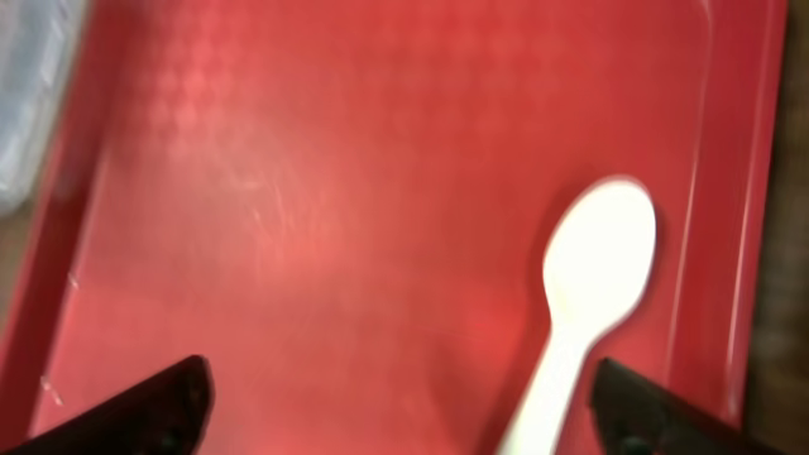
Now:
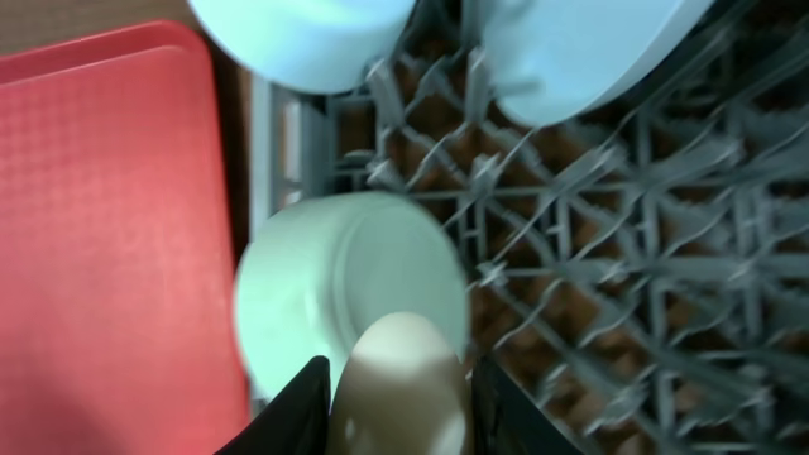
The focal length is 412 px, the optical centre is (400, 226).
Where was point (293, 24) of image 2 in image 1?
out of view
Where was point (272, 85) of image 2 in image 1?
out of view
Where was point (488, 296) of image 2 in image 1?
out of view
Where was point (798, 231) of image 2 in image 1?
out of view
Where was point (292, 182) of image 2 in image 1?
out of view
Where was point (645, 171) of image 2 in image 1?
out of view
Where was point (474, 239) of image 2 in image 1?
out of view
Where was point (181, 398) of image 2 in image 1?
out of view
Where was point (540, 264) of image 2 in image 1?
out of view
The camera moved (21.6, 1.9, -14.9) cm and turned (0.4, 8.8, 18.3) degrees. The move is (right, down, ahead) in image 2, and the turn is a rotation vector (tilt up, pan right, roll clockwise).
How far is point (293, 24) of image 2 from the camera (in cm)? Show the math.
In image 1: out of view, so can't triangulate
Estimated depth: about 17.7 cm
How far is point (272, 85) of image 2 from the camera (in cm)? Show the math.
In image 1: out of view, so can't triangulate
Estimated depth: about 20.5 cm
